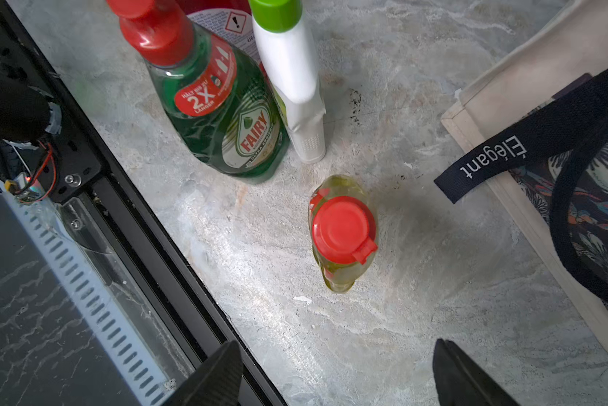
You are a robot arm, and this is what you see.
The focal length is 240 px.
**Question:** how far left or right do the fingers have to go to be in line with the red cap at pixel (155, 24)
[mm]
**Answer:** 84 left

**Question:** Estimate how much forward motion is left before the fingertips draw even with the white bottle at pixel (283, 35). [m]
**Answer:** 0.116

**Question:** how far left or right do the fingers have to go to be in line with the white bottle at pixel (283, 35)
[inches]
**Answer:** 1.2 left

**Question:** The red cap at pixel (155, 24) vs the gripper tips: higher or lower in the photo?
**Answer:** higher

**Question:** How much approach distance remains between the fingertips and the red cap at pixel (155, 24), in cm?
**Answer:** 7.5

